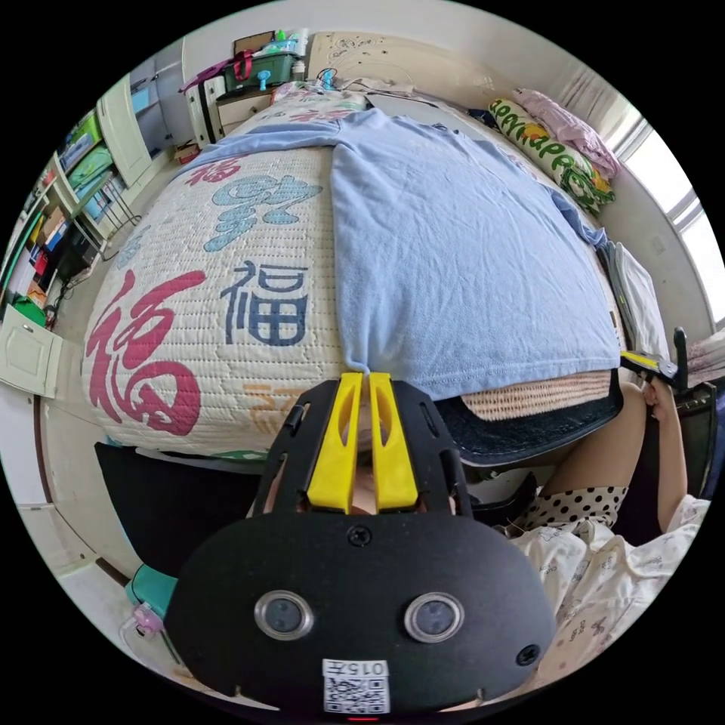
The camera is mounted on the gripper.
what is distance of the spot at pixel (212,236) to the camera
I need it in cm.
About 30.0cm.

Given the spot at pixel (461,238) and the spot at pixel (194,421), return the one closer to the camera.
The spot at pixel (194,421).

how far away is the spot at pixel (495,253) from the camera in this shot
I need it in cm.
About 35.4cm.

